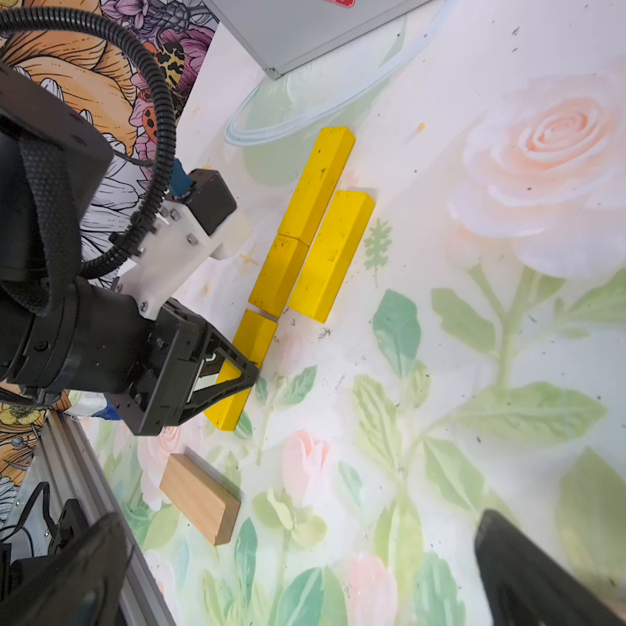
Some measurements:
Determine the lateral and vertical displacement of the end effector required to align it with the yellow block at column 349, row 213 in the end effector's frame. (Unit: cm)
3.4 right and 3.6 up
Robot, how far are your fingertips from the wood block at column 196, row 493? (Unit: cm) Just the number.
22.0
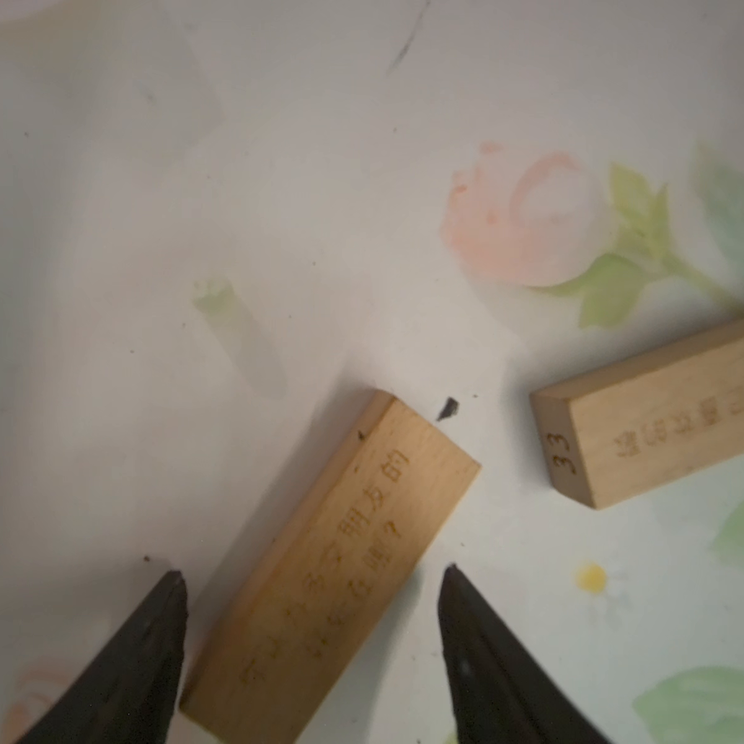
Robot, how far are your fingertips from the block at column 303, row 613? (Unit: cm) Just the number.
0.8
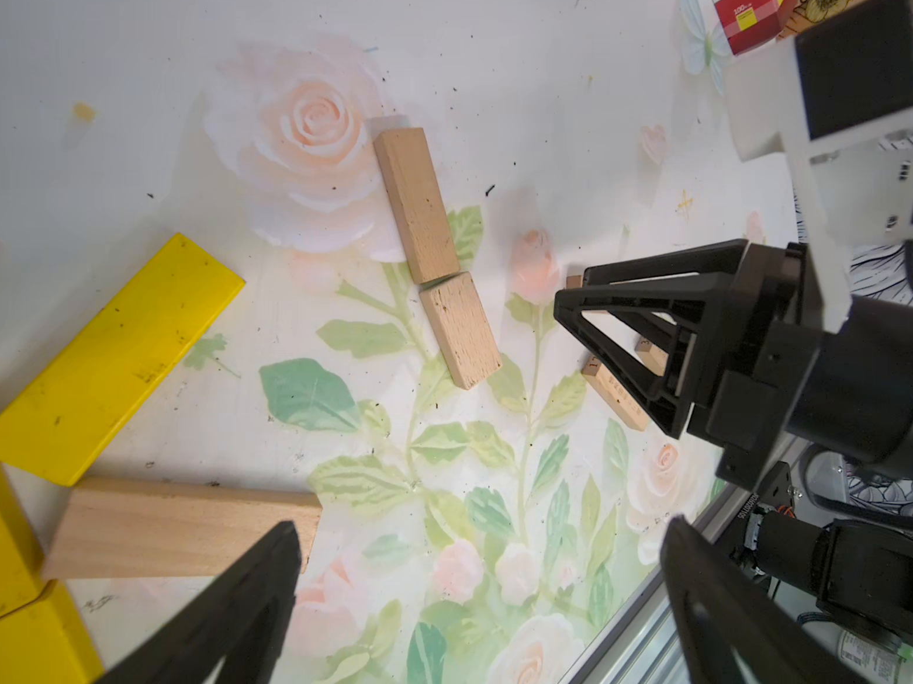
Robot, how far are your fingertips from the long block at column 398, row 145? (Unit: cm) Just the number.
18.0
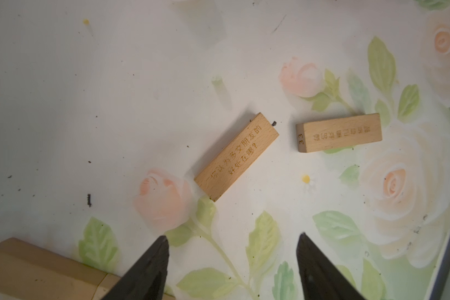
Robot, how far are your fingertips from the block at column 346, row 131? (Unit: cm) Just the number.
13.5
